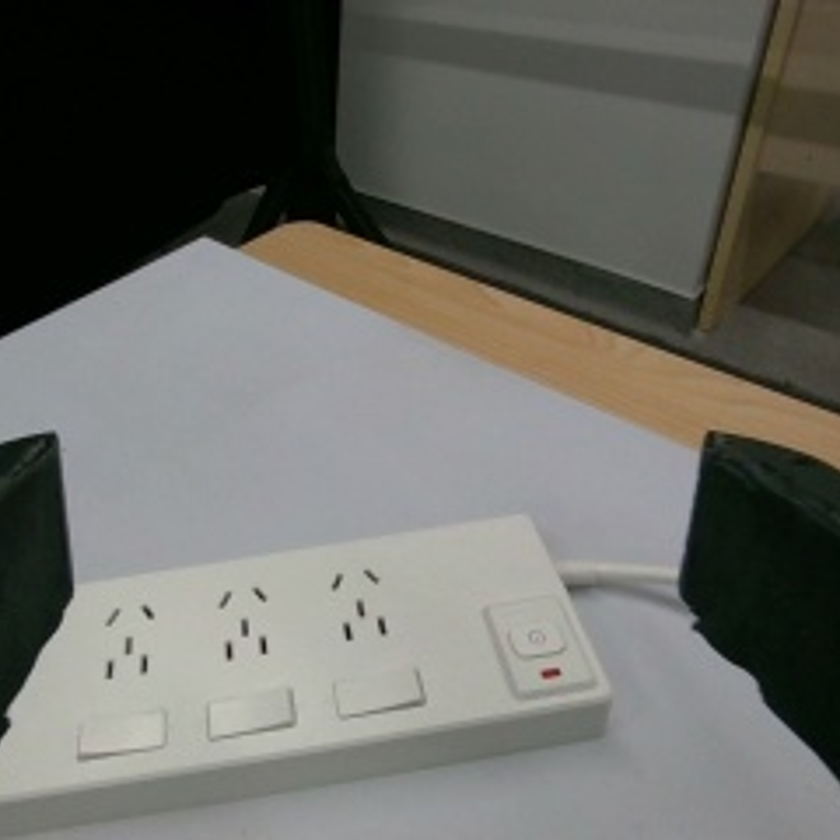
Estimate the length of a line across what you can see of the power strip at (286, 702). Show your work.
Actual span ≈ 8.6 cm
Edges: (263, 558), (300, 786)
Span in pixels = √((300 - 263)² + (786 - 558)²) = 231 px
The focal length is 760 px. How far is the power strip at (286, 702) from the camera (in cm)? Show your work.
Distance from the camera = focal length × actual span / span in pixels = 760 × 8.6 / 231 = 28.3 cm
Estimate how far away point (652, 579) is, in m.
0.300
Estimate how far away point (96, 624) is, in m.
0.293
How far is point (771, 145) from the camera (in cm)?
120.3
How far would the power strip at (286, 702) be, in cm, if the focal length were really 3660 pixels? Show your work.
Distance from the camera = focal length × actual span / span in pixels = 3660 × 8.6 / 231 = 136.3 cm
